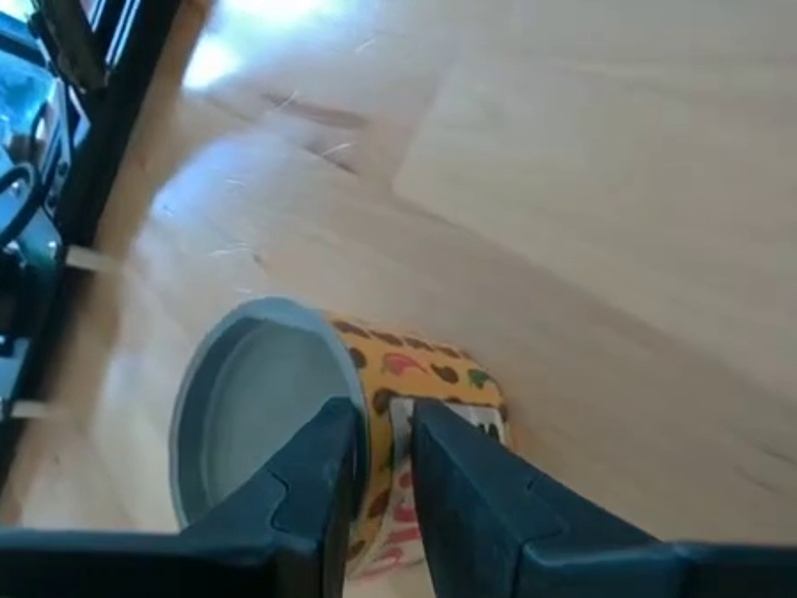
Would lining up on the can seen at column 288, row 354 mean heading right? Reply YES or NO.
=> NO.
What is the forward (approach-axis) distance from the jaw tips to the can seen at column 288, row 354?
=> 2.2cm.
